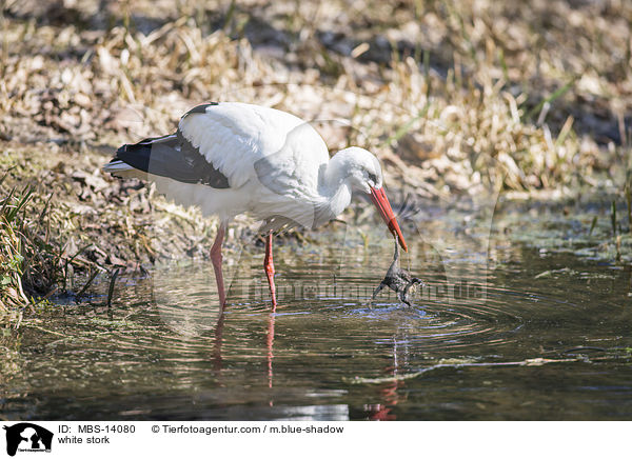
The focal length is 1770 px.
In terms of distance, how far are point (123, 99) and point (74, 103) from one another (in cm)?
83

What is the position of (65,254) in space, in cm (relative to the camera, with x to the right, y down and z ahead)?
(-184, 18, 1302)

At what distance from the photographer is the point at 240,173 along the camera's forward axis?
11.8 m

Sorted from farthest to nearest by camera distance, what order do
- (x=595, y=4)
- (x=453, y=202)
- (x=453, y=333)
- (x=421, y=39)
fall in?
(x=595, y=4) > (x=421, y=39) > (x=453, y=202) > (x=453, y=333)

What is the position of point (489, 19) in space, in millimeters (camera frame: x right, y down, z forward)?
(2702, -3277, 27562)

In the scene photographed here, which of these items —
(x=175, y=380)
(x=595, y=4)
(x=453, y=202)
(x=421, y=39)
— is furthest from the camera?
(x=595, y=4)

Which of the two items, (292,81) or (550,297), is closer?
(550,297)

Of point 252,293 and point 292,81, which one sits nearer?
point 252,293

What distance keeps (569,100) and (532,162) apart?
19.2ft

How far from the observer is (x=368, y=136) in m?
19.5

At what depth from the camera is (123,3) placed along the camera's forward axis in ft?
80.5

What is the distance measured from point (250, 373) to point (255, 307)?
119 inches

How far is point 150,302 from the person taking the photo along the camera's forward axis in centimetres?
1167

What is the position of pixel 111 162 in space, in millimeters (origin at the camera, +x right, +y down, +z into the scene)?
(-1473, -481, 12711)

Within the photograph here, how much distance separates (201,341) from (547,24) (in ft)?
69.4

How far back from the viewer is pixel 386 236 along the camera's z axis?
1702cm

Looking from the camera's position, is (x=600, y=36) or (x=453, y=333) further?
(x=600, y=36)

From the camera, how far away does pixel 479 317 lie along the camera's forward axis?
10898mm

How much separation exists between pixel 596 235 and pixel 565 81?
399 inches

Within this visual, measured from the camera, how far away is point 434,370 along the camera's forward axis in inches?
343

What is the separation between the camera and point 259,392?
803 cm

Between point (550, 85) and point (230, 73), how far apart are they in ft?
22.9

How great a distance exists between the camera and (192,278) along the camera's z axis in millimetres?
13555
